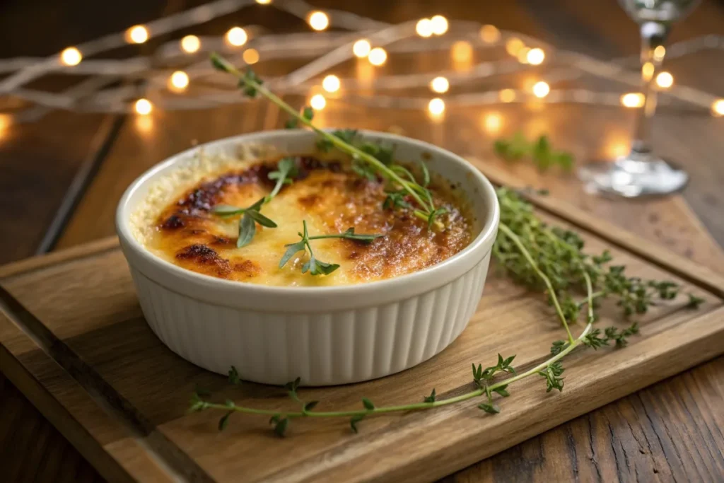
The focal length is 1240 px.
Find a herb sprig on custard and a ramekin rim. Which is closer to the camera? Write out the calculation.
Herb sprig on custard: pixel (345, 144), depth ≈ 44.4 cm
Ramekin rim: pixel (309, 291), depth ≈ 36.7 cm
Compare the depths: 36.7 < 44.4
Answer: ramekin rim
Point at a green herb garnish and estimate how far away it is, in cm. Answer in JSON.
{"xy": [534, 271], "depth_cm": 44.5}
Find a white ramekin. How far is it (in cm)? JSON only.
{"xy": [312, 312], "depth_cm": 37.0}
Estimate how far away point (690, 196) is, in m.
0.556
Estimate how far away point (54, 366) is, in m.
0.395
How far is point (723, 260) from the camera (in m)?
0.492
